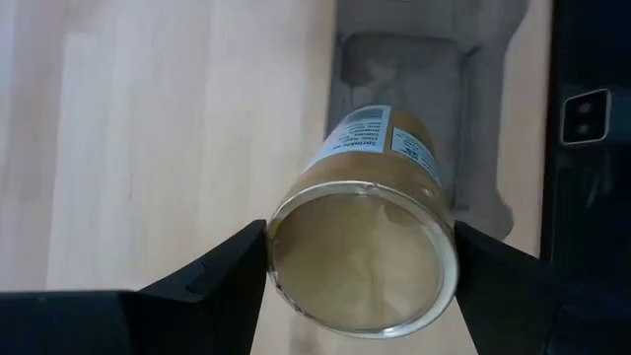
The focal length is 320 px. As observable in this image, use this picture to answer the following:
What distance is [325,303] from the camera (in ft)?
0.33

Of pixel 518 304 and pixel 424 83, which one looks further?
pixel 424 83

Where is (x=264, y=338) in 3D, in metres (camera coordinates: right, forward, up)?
(-0.051, 0.301, -0.149)

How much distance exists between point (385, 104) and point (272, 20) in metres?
0.14

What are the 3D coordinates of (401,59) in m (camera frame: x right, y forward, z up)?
(0.080, 0.304, 0.116)

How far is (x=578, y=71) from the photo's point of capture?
29.3cm

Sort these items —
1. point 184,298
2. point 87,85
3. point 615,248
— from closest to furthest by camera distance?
point 184,298
point 615,248
point 87,85

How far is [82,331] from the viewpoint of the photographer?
0.120ft

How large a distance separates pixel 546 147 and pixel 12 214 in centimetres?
51.5

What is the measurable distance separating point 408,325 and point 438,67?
272 millimetres

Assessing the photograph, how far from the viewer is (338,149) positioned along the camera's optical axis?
104 millimetres

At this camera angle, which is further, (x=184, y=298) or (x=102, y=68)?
(x=102, y=68)

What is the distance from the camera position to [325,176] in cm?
9.0

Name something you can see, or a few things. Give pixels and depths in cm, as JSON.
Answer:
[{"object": "round tan-topped jar", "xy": [360, 237], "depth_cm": 9.3}]

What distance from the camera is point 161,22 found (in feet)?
1.00

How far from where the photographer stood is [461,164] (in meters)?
0.30

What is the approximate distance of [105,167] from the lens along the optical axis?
302 millimetres
